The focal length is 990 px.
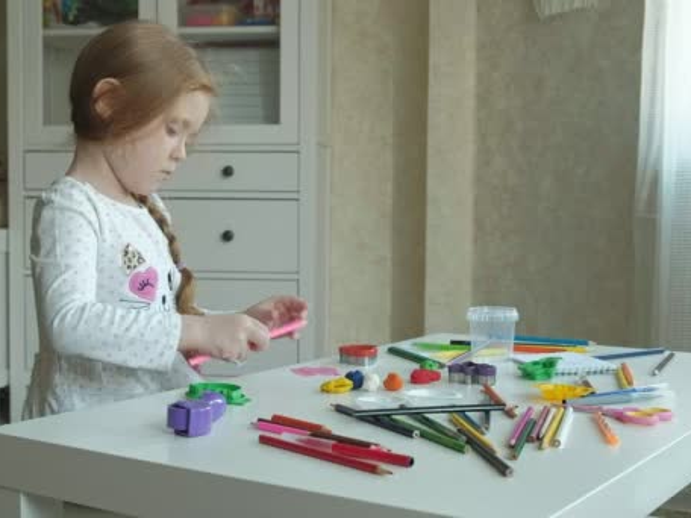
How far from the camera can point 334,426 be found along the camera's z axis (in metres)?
0.79

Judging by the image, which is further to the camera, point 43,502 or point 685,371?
point 685,371

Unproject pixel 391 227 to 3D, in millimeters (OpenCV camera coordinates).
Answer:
(138, -93, 2967)

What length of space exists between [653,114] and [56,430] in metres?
1.85

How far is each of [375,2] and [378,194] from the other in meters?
0.56

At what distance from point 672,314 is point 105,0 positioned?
1.71 meters

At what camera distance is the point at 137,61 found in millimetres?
1178

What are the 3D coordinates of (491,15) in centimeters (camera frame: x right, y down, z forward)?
(40, -67, 275)

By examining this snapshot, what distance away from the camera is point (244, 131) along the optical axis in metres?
2.63

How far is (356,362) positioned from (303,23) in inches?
66.3

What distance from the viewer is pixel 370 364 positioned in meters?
1.11

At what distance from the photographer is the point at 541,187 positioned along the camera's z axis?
2728mm

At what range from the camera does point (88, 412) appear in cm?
81

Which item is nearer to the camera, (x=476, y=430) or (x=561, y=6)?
(x=476, y=430)

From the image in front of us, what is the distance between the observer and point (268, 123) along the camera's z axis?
2642mm

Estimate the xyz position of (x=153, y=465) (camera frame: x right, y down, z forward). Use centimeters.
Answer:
(-13, 14, 66)

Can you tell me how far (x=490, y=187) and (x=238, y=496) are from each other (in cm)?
225

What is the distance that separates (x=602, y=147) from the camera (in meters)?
2.62

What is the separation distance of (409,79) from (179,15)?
68cm

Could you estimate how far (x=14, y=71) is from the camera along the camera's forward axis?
272 cm

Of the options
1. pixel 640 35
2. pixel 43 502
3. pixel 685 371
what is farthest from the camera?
pixel 640 35

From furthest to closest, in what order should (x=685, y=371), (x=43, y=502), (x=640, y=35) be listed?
(x=640, y=35), (x=685, y=371), (x=43, y=502)
